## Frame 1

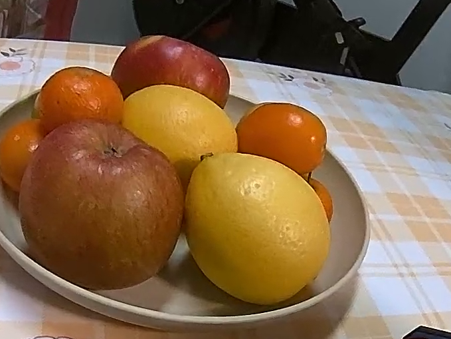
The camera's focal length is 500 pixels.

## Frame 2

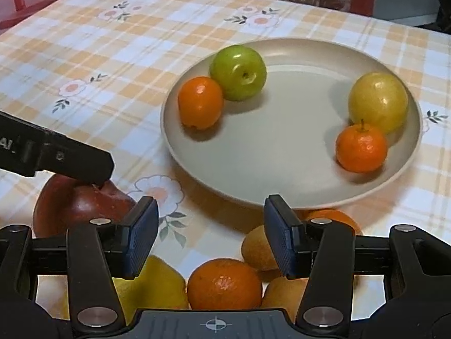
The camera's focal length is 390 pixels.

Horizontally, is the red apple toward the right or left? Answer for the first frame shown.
Left.
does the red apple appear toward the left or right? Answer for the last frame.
Left.
